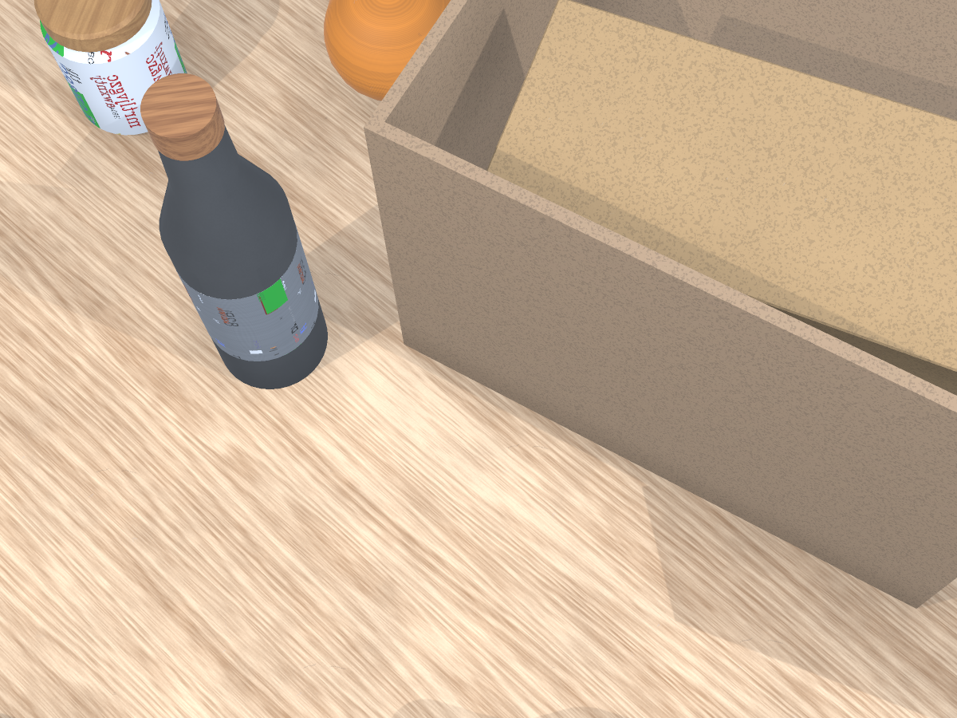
Q1. Depth-wise, the bottle at (x=233, y=240) or the surface at (x=506, y=573): which comes first? Reply in plain English.
A1. The bottle at (x=233, y=240) sits closer.

Q2. what is distance of the surface at (x=521, y=707) to the camera
Report lengths in centimetres. Reply in plain English.
A2. Close to 66.6 cm.

Q3. Camera-to-surface at (x=557, y=71) range, in centimetres? Reply in plain English.
A3. It's roughly 56.9 cm from the lens.

Q4. Find how much deeper the surface at (x=369, y=398) is than the surface at (x=704, y=267) in this image. Report lengths in centimetres. Reply in plain English.
A4. by 18.8 cm

